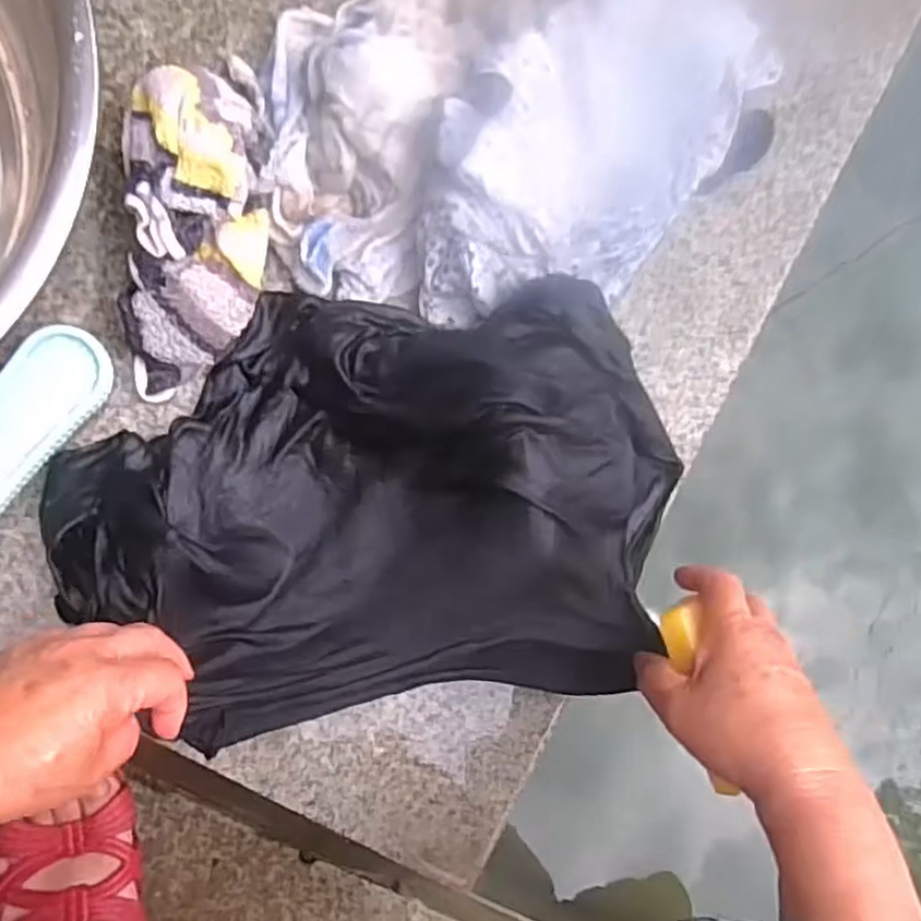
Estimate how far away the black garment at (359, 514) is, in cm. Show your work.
Endpoints: (40, 490), (674, 490)
Actual size ≈ 38.4 cm
Size in the image = 674 − 40 = 634 px
Focal length ≈ 770 px
Distance = focal length × actual size ÷ size in the image = 770 × 38.4 ÷ 634 = 46.6 cm
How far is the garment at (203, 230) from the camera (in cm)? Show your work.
Endpoints: (174, 64), (170, 399)
Actual size ≈ 19.6 cm
Size in the image = √((174 − 170)² + (399 − 64)²) = 335 px
Distance = focal length × actual size ÷ size in the image = 770 × 19.6 ÷ 335 = 45.1 cm
